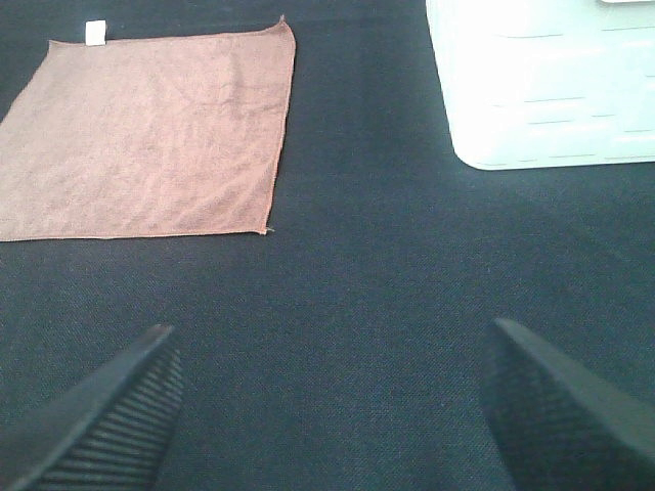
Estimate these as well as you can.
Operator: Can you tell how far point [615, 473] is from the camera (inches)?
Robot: 2.8
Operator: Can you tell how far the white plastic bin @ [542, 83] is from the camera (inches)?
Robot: 14.9
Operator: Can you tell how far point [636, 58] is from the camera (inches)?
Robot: 14.0
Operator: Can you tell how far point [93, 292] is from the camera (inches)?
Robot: 16.4
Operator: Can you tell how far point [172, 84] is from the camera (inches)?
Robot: 23.2
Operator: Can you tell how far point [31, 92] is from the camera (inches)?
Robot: 23.5
